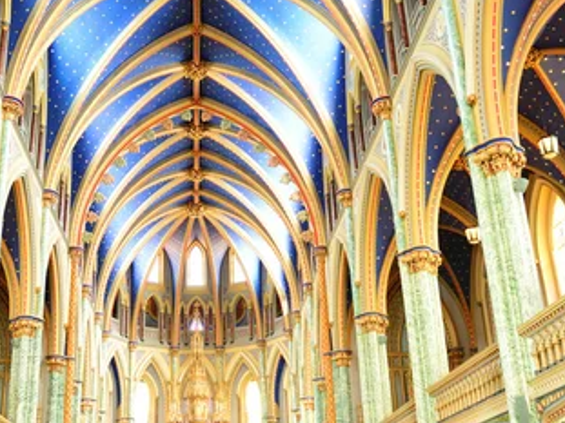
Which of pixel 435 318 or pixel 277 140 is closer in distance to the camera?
pixel 435 318

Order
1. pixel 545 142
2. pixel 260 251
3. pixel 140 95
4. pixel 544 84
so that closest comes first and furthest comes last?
pixel 545 142
pixel 544 84
pixel 140 95
pixel 260 251

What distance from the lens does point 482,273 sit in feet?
89.4

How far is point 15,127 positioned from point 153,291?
2401 centimetres

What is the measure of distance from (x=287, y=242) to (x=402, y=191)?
17006mm

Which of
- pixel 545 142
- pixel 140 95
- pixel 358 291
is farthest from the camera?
pixel 140 95

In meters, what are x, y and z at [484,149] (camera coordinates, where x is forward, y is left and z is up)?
(13.20, -3.30, 1.01)

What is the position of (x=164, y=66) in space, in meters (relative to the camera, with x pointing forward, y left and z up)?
(26.59, 4.11, 5.05)

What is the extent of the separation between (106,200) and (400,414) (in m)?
16.5

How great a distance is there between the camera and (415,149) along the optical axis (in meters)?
18.0

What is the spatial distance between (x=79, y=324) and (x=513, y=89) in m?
19.9

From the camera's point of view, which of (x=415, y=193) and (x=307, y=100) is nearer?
(x=415, y=193)

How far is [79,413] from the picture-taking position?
30.4 meters

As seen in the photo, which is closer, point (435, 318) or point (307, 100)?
point (435, 318)

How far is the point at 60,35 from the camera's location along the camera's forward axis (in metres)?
22.2

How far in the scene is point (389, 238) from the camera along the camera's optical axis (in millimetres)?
23362

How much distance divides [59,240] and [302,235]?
10281 mm

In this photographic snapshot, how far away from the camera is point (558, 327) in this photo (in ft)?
37.1

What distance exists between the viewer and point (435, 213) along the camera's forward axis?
60.0ft

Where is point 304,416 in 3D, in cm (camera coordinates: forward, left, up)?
(3325, -93, -890)

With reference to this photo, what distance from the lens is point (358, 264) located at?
22718 mm

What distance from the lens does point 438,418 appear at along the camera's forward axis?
1618cm

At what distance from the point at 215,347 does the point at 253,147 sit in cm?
1477
